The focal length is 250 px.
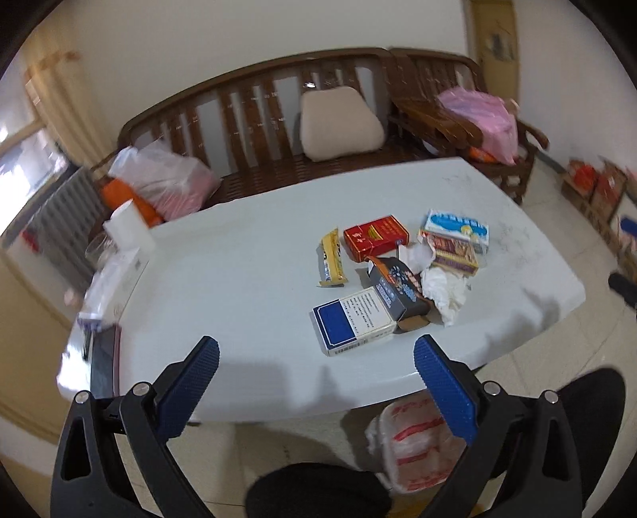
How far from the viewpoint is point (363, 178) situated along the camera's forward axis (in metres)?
0.513

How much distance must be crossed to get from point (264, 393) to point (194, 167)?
104.4 centimetres

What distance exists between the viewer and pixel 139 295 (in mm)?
389

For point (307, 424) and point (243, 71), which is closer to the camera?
point (307, 424)

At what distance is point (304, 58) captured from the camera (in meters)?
0.923

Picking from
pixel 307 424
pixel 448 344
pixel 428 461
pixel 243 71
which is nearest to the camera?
pixel 448 344

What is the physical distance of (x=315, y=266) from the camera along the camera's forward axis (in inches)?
14.21

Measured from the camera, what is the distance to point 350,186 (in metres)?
0.499

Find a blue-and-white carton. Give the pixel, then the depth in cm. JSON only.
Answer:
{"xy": [352, 321], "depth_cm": 26.9}

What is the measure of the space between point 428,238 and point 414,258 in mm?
38

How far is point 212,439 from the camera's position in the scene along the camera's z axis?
2.051 ft

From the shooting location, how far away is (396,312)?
10.04 inches

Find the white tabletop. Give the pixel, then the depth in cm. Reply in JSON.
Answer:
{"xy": [239, 279], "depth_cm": 37.1}

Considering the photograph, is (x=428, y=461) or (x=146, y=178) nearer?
(x=428, y=461)

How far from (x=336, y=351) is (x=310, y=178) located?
2.920 feet

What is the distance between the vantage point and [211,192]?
105.3cm

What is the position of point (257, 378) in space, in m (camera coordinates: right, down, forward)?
(-0.068, 0.128, 0.260)

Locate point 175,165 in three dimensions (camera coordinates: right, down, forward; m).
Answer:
(-0.621, -0.460, 0.891)

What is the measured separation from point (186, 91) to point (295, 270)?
1296 millimetres
